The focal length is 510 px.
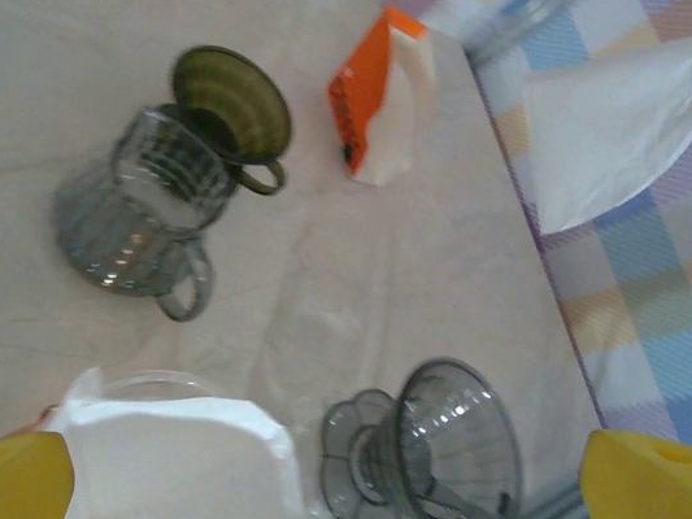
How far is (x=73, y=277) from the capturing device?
34.2 centimetres

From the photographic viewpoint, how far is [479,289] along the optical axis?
2.200 feet

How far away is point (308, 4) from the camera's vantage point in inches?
25.62

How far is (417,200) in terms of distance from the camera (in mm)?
651

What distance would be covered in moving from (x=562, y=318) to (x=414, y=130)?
0.425 meters

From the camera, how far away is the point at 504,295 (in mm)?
706

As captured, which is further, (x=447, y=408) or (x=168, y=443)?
(x=447, y=408)

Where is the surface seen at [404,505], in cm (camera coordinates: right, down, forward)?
(2.9, 12.3, 25.4)

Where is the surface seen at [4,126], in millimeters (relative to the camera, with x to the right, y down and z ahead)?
(-242, -95, 348)

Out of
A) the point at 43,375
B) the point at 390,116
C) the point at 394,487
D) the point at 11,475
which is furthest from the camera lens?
the point at 390,116

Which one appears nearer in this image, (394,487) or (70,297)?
(394,487)

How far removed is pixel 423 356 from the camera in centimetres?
55.2

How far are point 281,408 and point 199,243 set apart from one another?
166 millimetres

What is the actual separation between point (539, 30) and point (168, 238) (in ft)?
2.653

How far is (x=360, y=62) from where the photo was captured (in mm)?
551

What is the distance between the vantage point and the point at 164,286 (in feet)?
1.170

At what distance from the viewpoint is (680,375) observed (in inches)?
28.41

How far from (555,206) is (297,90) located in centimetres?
33.1

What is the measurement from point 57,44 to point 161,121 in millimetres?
150

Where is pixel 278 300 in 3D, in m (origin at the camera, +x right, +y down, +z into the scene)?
(-0.060, 0.036, 0.452)

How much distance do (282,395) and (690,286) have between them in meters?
0.609

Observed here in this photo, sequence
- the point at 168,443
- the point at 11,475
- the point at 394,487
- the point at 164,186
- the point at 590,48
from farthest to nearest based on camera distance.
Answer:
the point at 590,48 > the point at 164,186 > the point at 394,487 > the point at 168,443 > the point at 11,475

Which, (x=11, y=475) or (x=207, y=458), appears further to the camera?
(x=207, y=458)
